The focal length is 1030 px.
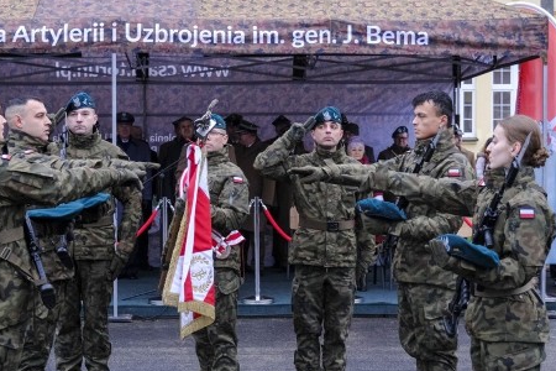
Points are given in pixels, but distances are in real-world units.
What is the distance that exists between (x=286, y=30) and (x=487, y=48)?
2202 mm

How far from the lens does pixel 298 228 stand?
24.9 feet

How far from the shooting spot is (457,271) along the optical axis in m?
4.83

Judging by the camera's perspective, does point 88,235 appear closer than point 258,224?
Yes

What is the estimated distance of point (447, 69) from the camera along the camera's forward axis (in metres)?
14.5

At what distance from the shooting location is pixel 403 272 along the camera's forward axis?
647cm

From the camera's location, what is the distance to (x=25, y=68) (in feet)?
49.3

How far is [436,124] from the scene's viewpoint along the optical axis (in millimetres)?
6464

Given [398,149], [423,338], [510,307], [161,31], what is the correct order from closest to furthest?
1. [510,307]
2. [423,338]
3. [161,31]
4. [398,149]

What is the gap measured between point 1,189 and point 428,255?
2.72 meters

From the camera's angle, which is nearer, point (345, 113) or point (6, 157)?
point (6, 157)

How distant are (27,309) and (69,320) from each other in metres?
2.10

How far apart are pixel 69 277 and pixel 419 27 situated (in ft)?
18.7

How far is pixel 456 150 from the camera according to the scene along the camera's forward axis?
21.3ft

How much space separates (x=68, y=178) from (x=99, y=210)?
72cm

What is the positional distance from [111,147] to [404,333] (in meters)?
2.64

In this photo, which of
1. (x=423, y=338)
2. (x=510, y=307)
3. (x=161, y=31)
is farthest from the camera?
(x=161, y=31)

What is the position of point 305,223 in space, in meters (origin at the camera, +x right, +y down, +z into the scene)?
(0.20, 0.27, 7.50)

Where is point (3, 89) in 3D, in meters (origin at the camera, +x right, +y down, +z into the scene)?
(-3.99, -1.39, 14.88)

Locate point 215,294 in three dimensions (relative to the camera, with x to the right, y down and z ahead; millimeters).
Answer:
(-427, 747, 7033)

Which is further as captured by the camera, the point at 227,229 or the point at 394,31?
the point at 394,31

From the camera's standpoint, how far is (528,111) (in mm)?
12680

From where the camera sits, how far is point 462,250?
4748mm
